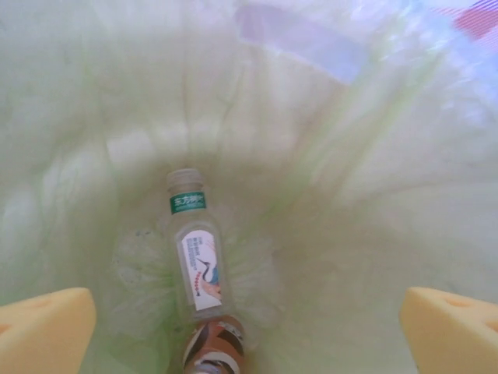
Left/right offset of the green-banded bottle @ (199, 249) with respect to the end effector? (Unit: millimetres) -> 48 mm left
